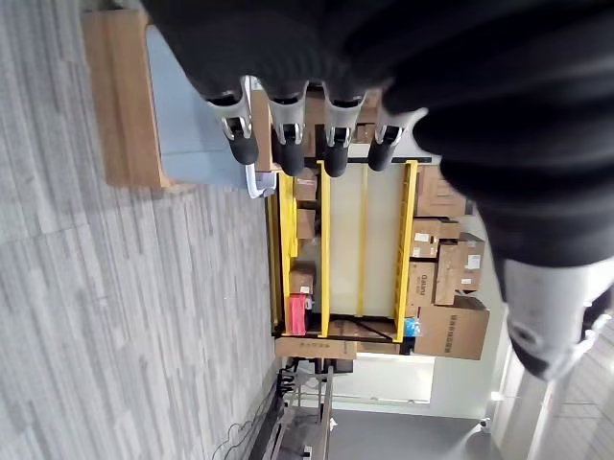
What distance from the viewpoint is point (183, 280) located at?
4.458 feet

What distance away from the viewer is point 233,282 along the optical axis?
6.339ft

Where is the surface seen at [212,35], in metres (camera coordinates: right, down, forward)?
(-0.026, -0.055, 0.076)

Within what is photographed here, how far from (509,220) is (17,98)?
0.983m

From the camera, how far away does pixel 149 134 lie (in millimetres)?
923

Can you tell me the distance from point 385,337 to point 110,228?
8.573ft

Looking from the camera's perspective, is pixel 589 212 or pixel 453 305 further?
pixel 453 305

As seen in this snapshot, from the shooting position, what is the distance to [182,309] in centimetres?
136.7

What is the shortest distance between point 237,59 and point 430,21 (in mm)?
53

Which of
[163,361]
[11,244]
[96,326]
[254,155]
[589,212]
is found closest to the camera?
[589,212]

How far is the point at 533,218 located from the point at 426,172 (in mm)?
2652

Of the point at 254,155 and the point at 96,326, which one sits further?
the point at 96,326

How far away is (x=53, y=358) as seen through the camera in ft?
2.533

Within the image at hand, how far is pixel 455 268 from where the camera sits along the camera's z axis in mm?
2626

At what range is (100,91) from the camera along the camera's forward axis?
0.882 meters

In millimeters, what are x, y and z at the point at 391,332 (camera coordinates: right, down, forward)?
(803, 847, 3000)

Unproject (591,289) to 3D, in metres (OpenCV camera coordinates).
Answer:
(0.118, 0.017, 0.124)

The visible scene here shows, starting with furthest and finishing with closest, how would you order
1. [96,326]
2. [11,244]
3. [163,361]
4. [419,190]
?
[419,190]
[163,361]
[96,326]
[11,244]

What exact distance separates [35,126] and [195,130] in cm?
37.4

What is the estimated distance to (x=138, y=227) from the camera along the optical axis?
1.067 metres

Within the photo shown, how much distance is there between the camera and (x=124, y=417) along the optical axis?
3.376ft

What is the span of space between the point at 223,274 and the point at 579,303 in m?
1.777
